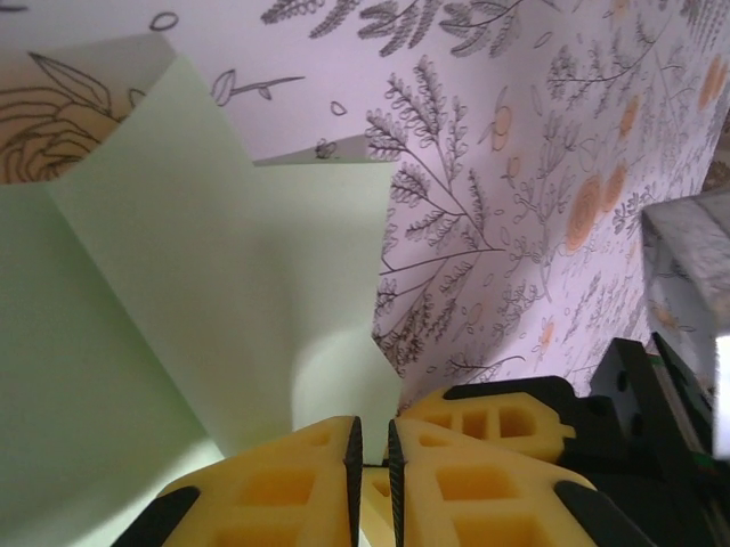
Prompt: I'm wondering how far the surface at 76,121 is from the surface at 592,476. Measure in cm.
Response: Around 12.9 centimetres, point to point.

Prompt: How far is the surface at 257,318 from where the picture was taken (cm)?
Response: Approximately 9.0 centimetres.

Prompt: The surface at 275,323 and the surface at 257,318: distance (cm)?
Response: Around 0.5 centimetres.

Prompt: Tell me the distance from the viewpoint to the surface at 592,476. Measure in cm.
Response: 10.9 centimetres from the camera.

Prompt: Relative to the camera, is the surface at 76,121 farther off than the surface at 457,139? (yes/no)
Response: No

